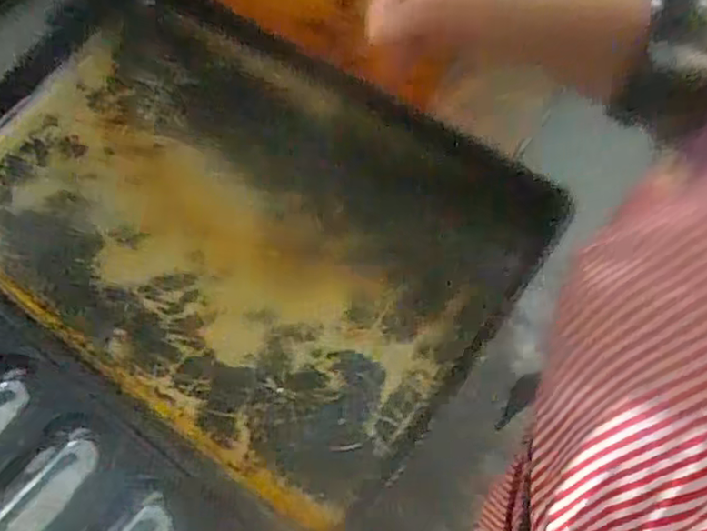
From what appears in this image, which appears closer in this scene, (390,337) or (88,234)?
(390,337)

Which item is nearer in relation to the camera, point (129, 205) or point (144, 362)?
point (144, 362)

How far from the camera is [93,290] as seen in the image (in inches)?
26.70

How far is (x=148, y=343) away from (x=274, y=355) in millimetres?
126

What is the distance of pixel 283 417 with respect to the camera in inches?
23.74

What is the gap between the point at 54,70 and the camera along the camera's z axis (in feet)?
2.566

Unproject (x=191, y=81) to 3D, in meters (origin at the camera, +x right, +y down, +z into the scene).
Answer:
(-0.184, -0.209, 0.754)

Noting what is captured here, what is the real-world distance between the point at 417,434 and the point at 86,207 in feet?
1.394

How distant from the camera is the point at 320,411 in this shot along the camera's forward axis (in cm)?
60.3

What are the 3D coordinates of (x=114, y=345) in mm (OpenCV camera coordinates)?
(-232, 78, 644)

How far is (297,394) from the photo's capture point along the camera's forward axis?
61.0 cm

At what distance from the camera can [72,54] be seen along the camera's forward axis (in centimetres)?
78.4

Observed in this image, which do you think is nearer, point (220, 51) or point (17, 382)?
point (17, 382)

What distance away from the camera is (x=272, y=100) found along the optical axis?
2.366ft

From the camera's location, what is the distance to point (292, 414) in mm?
603

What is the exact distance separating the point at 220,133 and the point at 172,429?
322 millimetres

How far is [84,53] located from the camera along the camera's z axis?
79.2 centimetres

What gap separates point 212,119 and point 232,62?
0.068 metres

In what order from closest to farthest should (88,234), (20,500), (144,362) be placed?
(20,500) < (144,362) < (88,234)

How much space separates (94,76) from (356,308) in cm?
42.8

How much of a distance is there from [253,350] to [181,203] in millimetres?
184

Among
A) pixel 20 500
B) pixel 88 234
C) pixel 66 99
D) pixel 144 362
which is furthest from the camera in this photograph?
pixel 66 99

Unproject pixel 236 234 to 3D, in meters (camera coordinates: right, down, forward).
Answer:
(-0.120, -0.032, 0.679)
